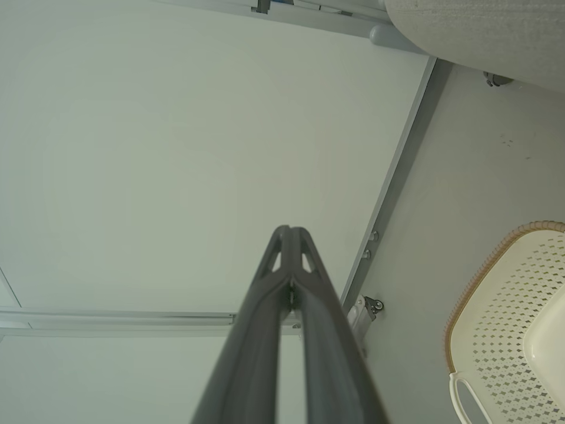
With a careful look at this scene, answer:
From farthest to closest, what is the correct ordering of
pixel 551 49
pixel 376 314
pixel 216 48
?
pixel 376 314 > pixel 216 48 > pixel 551 49

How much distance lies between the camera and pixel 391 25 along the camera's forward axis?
625 mm

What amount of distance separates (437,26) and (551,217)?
1.241 feet

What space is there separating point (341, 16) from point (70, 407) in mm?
1215

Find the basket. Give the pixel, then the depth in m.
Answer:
(541, 318), 0.433 m

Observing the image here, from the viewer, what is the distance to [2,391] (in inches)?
30.85

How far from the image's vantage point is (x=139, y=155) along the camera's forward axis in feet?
2.42

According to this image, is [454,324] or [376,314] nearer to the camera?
[454,324]

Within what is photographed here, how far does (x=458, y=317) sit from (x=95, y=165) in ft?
2.83

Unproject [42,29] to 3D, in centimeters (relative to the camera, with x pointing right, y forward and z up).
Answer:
(-49.9, 57.2, 38.0)

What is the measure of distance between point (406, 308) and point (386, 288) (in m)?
0.12

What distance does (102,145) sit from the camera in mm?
713

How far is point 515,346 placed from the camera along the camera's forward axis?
0.46 m

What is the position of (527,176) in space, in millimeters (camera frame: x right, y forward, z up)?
(430, 499, 61)

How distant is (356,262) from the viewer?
102.1 centimetres

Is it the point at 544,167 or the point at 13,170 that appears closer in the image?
the point at 544,167

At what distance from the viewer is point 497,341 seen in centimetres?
46.1

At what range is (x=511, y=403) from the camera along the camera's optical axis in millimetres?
410
